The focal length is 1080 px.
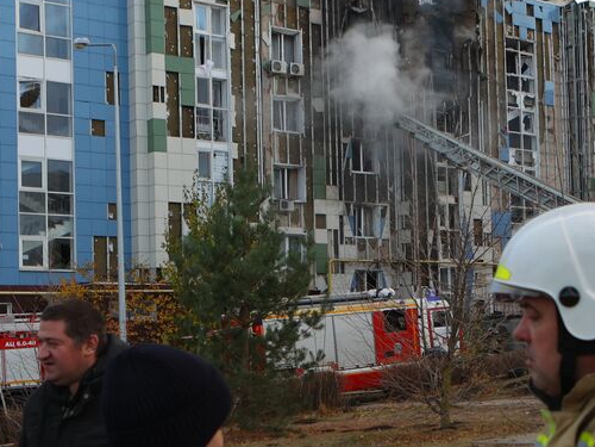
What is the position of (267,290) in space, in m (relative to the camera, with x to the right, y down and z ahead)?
(-0.62, 1.40, 22.48)

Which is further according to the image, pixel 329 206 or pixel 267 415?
pixel 329 206

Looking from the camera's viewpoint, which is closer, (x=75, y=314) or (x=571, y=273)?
(x=571, y=273)

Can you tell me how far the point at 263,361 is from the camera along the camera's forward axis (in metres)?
22.5

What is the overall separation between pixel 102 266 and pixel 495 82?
21.3m

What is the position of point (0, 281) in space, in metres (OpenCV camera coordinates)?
(-9.92, 1.99, 36.62)

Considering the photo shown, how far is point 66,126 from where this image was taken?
127 feet

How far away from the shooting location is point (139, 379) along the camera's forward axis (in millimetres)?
1966

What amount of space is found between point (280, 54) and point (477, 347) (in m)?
25.3

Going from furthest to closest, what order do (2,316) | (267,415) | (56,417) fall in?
(2,316) > (267,415) > (56,417)

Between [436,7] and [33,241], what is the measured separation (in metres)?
21.0

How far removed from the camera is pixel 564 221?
228 centimetres

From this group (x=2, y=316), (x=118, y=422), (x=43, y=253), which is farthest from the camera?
(x=43, y=253)

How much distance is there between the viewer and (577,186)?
171ft

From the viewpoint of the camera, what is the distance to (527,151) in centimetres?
5087

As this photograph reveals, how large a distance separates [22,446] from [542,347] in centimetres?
293

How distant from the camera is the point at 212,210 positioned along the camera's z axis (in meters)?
23.1

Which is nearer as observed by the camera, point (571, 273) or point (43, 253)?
point (571, 273)

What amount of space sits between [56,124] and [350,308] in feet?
45.4

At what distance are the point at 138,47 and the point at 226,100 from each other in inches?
152

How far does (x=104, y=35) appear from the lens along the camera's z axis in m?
39.8

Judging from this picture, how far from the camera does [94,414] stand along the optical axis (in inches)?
172

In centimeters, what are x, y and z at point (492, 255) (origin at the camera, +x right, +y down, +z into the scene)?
(694, 115, 3799)
